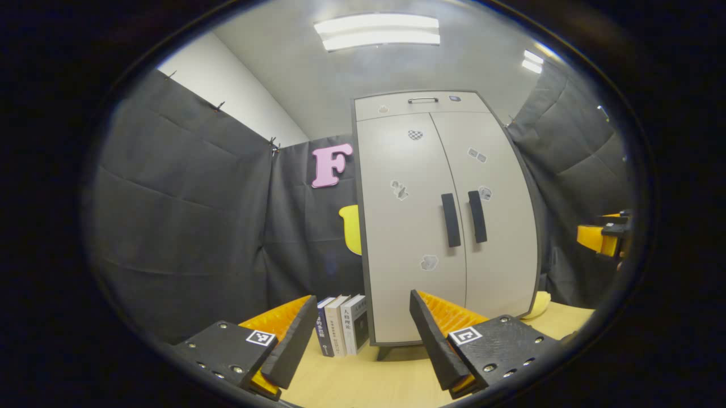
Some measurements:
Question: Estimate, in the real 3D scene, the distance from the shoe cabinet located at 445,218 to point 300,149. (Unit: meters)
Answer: Somewhere around 1.194 m.

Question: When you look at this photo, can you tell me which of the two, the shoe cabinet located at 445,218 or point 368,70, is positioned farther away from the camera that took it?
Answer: Point 368,70 is the farther one.

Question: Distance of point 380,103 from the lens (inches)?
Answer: 22.7 in from the camera.

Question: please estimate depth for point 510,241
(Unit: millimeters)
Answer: It's roughly 359 mm from the lens.

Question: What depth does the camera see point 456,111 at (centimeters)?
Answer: 48.1 cm or so.

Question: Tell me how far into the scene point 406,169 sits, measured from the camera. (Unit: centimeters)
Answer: It's roughly 49.1 cm from the lens.

